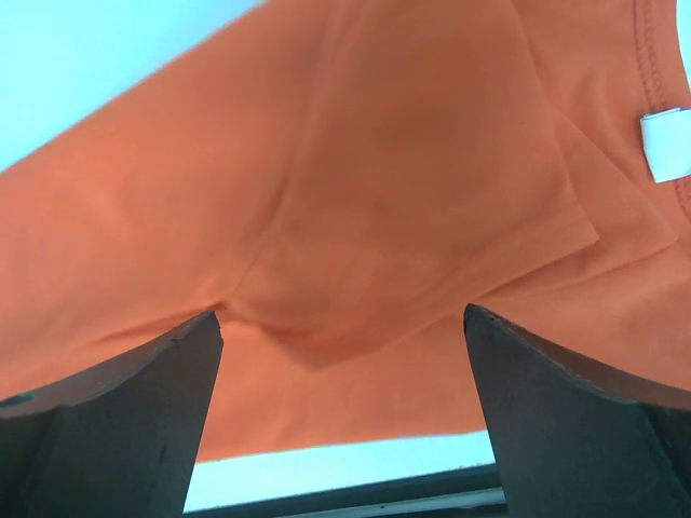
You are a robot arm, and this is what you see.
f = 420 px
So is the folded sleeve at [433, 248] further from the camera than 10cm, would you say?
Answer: yes
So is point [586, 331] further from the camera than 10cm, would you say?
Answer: yes
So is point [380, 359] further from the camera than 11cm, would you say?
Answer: yes
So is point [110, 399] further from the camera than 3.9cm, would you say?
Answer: yes
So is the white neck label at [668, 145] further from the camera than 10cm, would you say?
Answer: yes
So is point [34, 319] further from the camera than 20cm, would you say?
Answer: yes
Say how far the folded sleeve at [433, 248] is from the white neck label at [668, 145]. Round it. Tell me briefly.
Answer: I get 10cm.
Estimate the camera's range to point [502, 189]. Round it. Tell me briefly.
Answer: The depth is 19cm.
